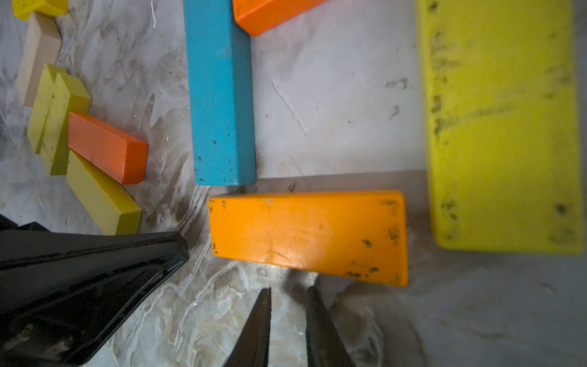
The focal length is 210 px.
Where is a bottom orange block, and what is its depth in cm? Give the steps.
Position in the image: (308, 235)
Edges: (306, 192), (308, 270)
Span in pixels = √((308 - 306)² + (270 - 192)²) = 78 px
Physical span ≈ 2.8 cm
Distance from the camera = focal length × physical span / span in pixels = 210 × 2.8 / 78 = 7.5 cm
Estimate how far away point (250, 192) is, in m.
0.108
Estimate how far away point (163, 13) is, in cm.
12.9
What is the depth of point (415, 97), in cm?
7.2
